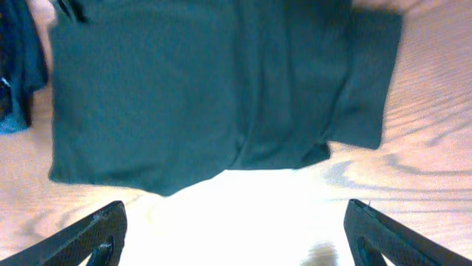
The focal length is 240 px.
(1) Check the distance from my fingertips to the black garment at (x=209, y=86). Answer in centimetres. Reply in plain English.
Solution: Estimated at 32.6 cm.
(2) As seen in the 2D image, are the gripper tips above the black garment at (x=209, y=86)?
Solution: No.
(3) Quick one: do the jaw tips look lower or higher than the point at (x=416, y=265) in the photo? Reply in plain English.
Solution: The jaw tips are higher in the photo.
